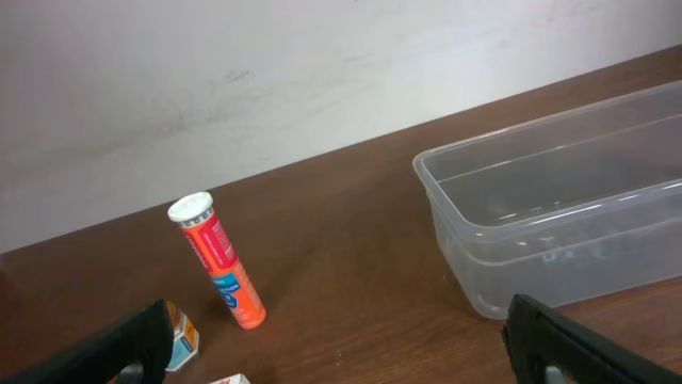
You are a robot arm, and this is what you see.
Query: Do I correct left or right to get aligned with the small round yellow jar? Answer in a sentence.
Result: With the gripper as reference, the small round yellow jar sits to the left.
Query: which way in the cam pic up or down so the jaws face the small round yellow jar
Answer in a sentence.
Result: To point right at the small round yellow jar, the image-frame shift for the gripper is down.
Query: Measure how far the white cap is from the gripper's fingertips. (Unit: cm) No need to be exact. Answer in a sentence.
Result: From the fingertips, the distance to the white cap comes to 20 cm.
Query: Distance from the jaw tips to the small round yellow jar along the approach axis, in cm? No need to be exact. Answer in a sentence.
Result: Looking down the gripper's axis, the fingertips are behind the small round yellow jar by 14 cm.
